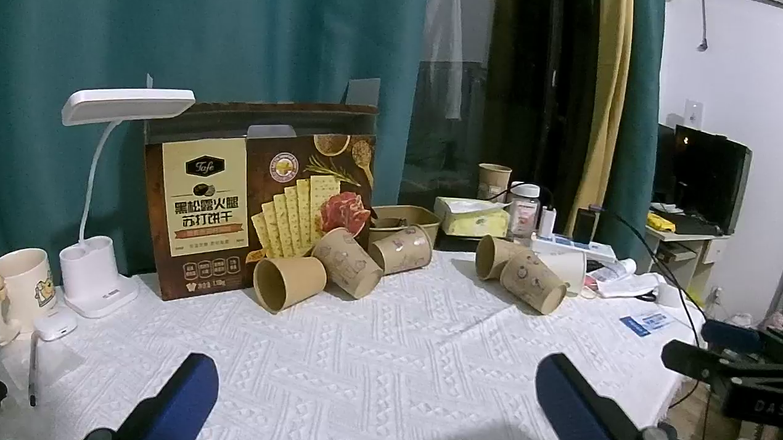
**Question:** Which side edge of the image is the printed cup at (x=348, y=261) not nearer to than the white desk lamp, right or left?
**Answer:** left

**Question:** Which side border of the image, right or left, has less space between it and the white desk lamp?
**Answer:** left

